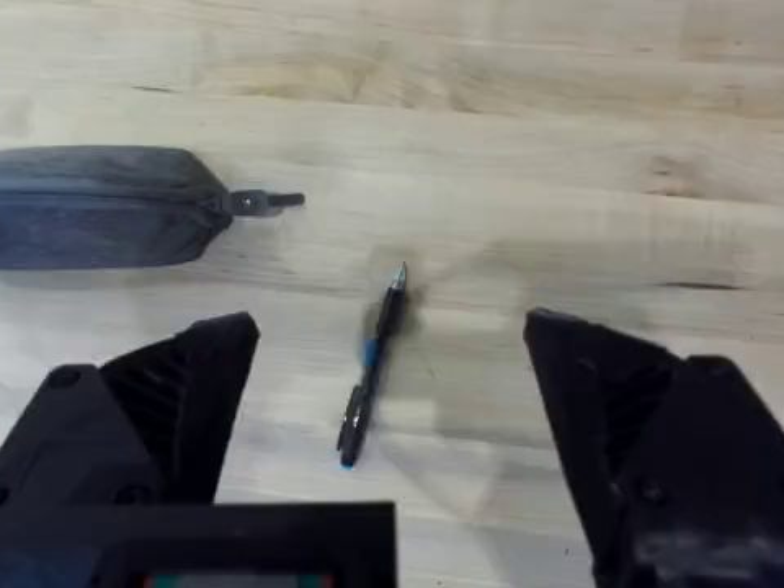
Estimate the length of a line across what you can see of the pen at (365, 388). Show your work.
True size: about 14.4 cm
Edge pixels: (341, 465), (404, 265)
Apparent size = sqrt((404 - 341)^2 + (465 - 265)^2) = 210 px
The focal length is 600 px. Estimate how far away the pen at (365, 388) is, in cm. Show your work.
Depth = focal length * true size / apparent size = 600 * 14.4 / 210 = 41.1 cm
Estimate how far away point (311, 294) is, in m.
0.42
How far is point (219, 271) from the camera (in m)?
0.43
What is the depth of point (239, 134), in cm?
42.5
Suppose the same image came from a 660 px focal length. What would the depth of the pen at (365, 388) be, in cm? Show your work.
Depth = focal length * true size / apparent size = 660 * 14.4 / 210 = 45.3 cm
